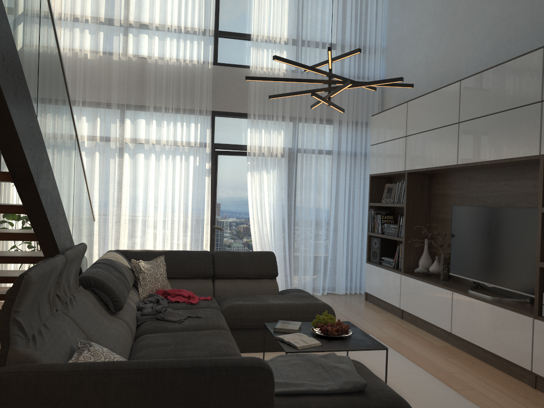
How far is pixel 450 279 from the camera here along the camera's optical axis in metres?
4.89

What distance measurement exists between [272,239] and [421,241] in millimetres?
2038

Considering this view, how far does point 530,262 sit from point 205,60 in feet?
14.6

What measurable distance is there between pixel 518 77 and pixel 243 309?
285cm

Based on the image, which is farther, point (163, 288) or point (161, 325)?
point (163, 288)

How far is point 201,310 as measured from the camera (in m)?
3.69

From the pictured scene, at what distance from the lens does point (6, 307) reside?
176 cm

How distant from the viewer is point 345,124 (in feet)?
21.6

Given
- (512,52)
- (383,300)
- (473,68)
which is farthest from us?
(383,300)

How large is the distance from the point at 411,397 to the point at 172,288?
91.6 inches

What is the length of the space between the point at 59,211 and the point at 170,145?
3326 millimetres

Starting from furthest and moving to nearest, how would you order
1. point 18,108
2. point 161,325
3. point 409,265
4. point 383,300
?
1. point 383,300
2. point 409,265
3. point 161,325
4. point 18,108

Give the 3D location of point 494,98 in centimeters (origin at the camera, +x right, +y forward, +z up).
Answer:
(185, 391, 88)

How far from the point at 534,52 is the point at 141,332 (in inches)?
137

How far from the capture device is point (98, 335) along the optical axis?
8.37ft

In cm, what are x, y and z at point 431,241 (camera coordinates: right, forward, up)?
(182, 538, -43)

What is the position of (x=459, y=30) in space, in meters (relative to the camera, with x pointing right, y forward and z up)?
(1.99, 5.01, 1.85)

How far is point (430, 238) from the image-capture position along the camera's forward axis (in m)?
5.01

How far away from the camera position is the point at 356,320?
17.1ft

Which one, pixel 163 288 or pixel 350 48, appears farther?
pixel 350 48

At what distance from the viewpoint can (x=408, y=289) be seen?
520 cm

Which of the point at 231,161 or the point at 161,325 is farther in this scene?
the point at 231,161

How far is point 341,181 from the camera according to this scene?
658 cm
